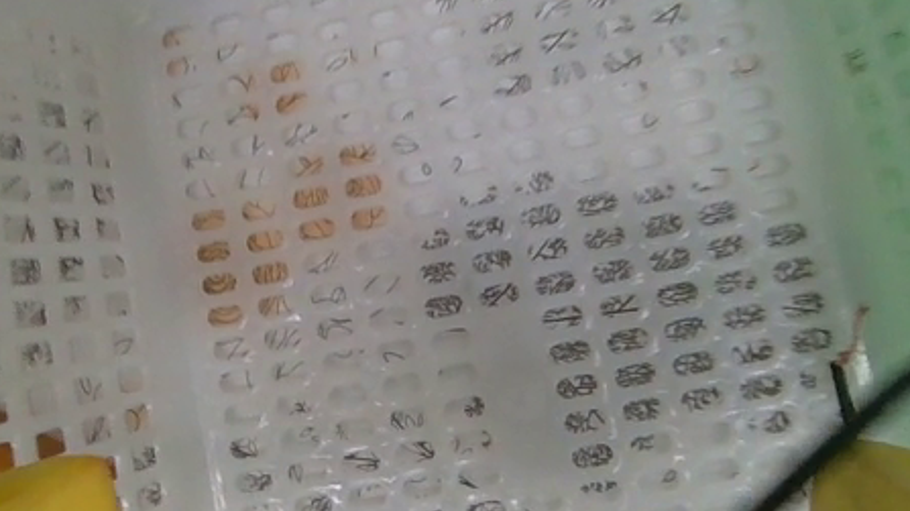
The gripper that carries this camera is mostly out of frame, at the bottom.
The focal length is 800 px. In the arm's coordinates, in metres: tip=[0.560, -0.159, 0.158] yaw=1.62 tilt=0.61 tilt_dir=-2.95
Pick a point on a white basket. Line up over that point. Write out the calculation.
White basket: at (397, 131)
Where the gripper would land: (509, 393)
Offset right in the image ≈ -0.030 m
Offset up in the image ≈ 0.074 m
Image right, in the arm's axes = (cos(yaw), sin(yaw)) = (cos(1.62), sin(1.62)) = (-0.049, 0.999)
Image up, in the arm's axes = (-sin(yaw), cos(yaw)) = (-0.999, -0.049)
Move = offset right * image right + offset up * image up = -0.030 * (-0.049, 0.999) + 0.074 * (-0.999, -0.049) = (-0.072, -0.034) m
Goal = tip + move = (0.560, -0.159) + (-0.072, -0.034) = (0.488, -0.193) m
Distance to move = sqrt((-0.072)^2 + (-0.034)^2) = 0.080 m
Lined up before moving (within 0.02 m)? 0.080 >= 0.02, so no
